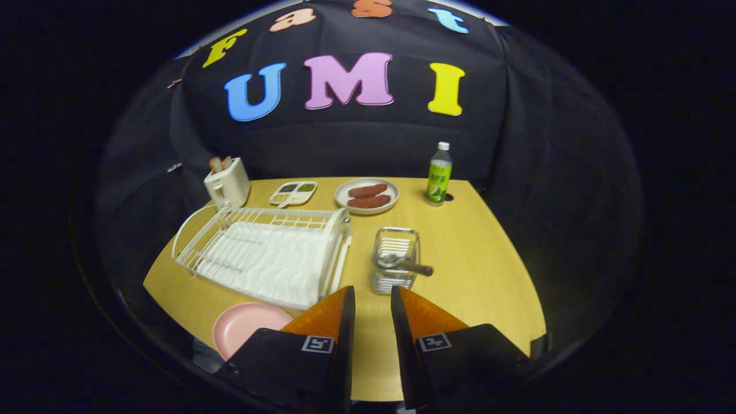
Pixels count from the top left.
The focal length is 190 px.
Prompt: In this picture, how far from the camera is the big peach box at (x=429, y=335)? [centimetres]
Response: can't see any big peach box

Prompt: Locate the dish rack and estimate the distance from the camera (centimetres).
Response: (x=264, y=252), 37.7cm

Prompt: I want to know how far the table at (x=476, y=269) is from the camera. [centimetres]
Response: 34.2cm

